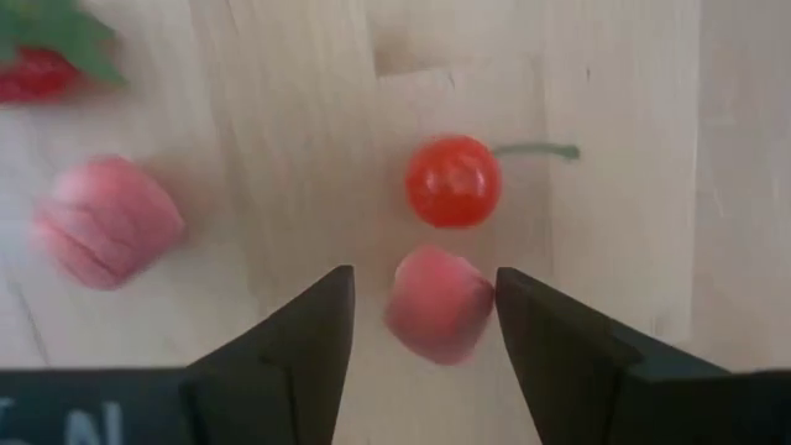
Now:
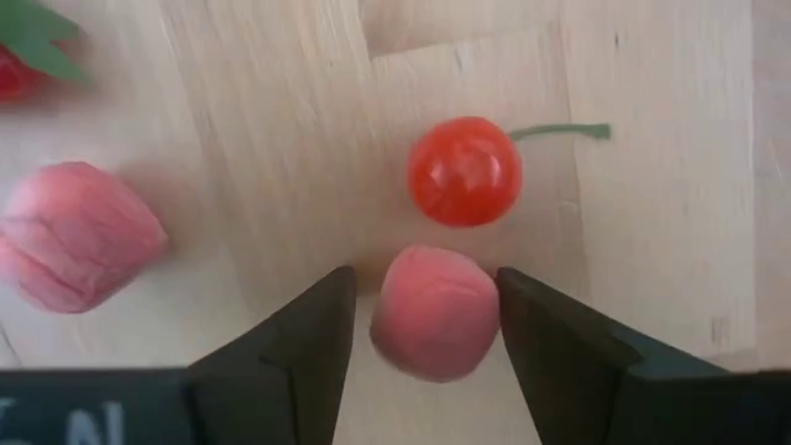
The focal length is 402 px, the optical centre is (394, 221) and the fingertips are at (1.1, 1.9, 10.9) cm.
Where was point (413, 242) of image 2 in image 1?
[409, 240]
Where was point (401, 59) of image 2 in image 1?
[403, 80]
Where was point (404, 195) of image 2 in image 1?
[401, 199]
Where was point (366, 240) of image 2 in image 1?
[365, 236]
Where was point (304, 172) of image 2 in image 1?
[312, 174]
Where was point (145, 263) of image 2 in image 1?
[167, 247]
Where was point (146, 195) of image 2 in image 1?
[167, 186]
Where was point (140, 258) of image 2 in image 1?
[163, 243]
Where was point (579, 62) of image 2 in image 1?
[555, 91]
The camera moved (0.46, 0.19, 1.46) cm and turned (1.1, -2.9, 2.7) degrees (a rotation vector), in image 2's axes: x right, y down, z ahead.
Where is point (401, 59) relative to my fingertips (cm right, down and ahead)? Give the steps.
Match in image 1: (403, 80)
Lens distortion: small
Without the rotation = (403, 80) rotated by (-1.1, 2.9, -2.7) degrees = (417, 88)
Disparity in y = 88 − 59 = 29 px
Pixels from centre = 88 − 221 = -133 px
Depth = (focal length × move down − pixels from centre × move ahead) / disparity = (402 × 0.19 − (-133) × 1.46) / 29 = (76.38 − (-194.18)) / 29 = 270.56 / 29 = 9.3 cm
Right of the camera = (x − centre x) × depth / focal length = (401 − 394) × 9.3 / 402 = 0.2 cm
Down from the camera = (y − centre y) × depth / focal length = (59 − 221) × 9.3 / 402 = -3.7 cm
Offset = (right, down, depth) − fingertips = (0.2, -3.7, 9.3) − (1.1, 1.9, 10.9) = (-0.9, -5.6, -1.6) cm
Between the fingers? no
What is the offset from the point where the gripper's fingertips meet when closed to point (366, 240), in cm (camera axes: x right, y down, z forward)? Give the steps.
Match in image 1: (365, 236)
Lens distortion: small
Without the rotation = (365, 236) rotated by (-1.1, 2.9, -2.7) degrees = (386, 245)
Disparity in x = 386 − 366 = 20 px
Pixels from centre = 386 − 394 = -8 px
Depth = (focal length × move right − pixels from centre × move ahead) / disparity = (402 × 0.46 − (-8) × 1.46) / 20 = (184.92 − (-11.68)) / 20 = 196.6 / 20 = 9.8 cm
Right of the camera = (x − centre x) × depth / focal length = (366 − 394) × 9.8 / 402 = -0.7 cm
Down from the camera = (y − centre y) × depth / focal length = (240 − 221) × 9.8 / 402 = 0.5 cm
Offset = (right, down, depth) − fingertips = (-0.7, 0.5, 9.8) − (1.1, 1.9, 10.9) = (-1.8, -1.4, -1.1) cm
Between the fingers? maybe
